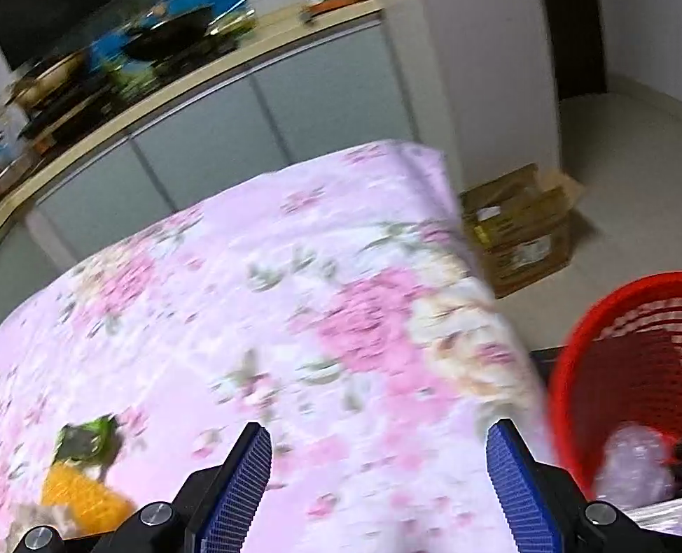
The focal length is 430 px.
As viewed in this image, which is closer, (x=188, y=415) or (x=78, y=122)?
(x=188, y=415)

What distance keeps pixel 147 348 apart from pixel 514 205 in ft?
3.041

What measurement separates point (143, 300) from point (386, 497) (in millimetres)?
314

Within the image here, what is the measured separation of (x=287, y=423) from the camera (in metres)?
0.239

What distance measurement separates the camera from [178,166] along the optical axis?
1.134 metres

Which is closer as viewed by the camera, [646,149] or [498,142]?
[498,142]

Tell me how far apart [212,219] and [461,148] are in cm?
76.2

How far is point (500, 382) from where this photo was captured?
8.17 inches

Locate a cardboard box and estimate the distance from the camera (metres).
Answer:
[523,228], 1.012 metres

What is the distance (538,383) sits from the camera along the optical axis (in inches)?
8.78

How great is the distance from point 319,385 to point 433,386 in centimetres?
6.9

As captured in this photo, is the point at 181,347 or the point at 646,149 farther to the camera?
the point at 646,149

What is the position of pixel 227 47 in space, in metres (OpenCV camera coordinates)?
(-0.352, -0.701, 1.147)

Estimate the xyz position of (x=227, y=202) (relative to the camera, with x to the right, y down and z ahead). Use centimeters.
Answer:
(-12.9, -8.5, 47.3)

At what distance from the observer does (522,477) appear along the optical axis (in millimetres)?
84

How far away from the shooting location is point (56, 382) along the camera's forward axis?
36.3cm

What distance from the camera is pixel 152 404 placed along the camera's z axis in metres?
0.292

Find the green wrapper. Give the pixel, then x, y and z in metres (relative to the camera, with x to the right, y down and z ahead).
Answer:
(85,437), at (-0.184, 0.107, 0.251)

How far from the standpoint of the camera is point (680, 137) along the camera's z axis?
139.8cm

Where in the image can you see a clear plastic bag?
[627, 459]
